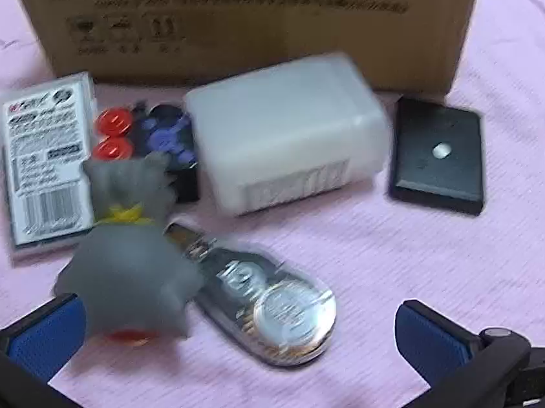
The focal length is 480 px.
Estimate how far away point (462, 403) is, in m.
0.063
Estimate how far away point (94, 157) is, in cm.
22.3
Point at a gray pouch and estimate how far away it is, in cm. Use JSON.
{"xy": [130, 263], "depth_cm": 17.6}
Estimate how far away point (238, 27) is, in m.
0.243
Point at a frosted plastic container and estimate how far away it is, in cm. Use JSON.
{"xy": [288, 130], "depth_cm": 20.8}
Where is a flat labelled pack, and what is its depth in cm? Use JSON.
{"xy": [48, 161], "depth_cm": 22.6}
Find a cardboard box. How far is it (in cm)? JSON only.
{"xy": [245, 31], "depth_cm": 24.6}
